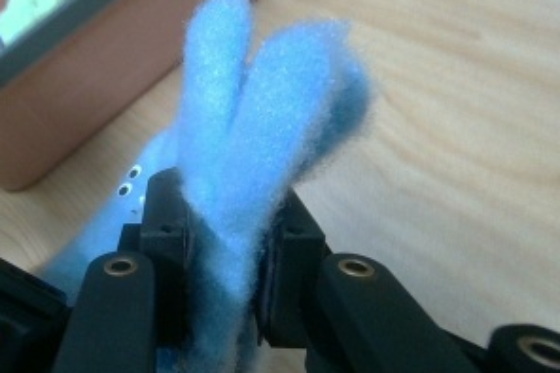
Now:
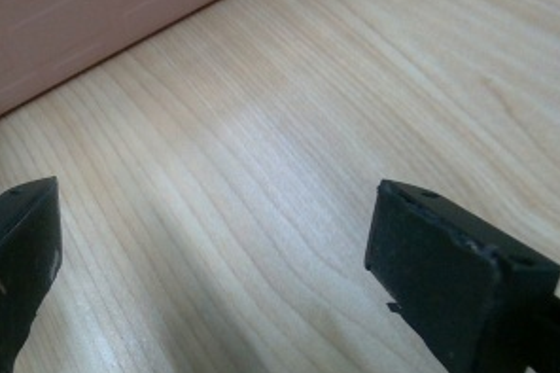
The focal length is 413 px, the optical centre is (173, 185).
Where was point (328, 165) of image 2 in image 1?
hidden
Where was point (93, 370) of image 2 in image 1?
hidden
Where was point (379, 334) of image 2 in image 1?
hidden
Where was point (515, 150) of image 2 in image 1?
[394, 125]
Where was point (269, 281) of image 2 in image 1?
hidden
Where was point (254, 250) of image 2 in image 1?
hidden
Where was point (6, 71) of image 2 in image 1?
[49, 140]
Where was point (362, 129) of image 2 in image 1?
hidden
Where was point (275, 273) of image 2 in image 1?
hidden
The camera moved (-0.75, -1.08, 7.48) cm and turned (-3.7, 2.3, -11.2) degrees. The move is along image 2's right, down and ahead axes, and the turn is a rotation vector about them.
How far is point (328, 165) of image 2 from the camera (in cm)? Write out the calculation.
Same point in image 1: hidden, so can't triangulate
Depth by eye ≈ 15.2 cm
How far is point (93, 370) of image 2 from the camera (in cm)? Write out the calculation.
Same point in image 1: hidden, so can't triangulate
Depth by eye ≈ 13.0 cm
